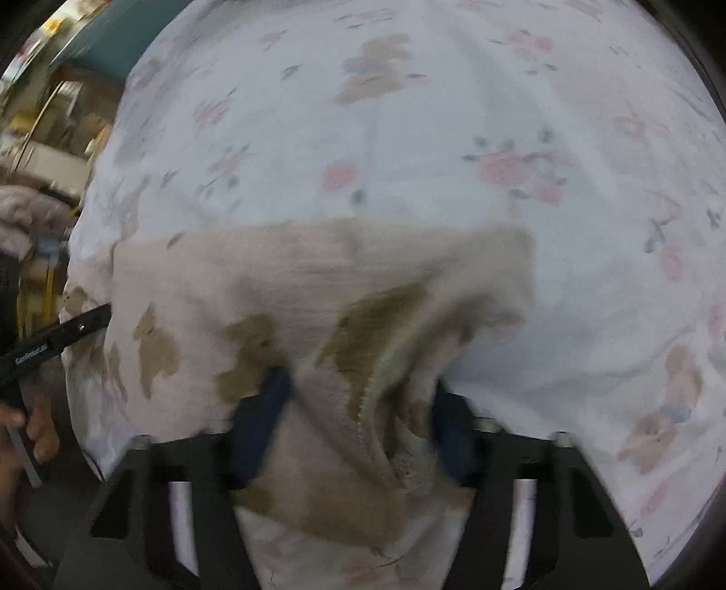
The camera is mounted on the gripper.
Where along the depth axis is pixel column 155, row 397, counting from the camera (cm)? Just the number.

14.5

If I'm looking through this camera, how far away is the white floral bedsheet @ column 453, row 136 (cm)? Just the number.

10.7

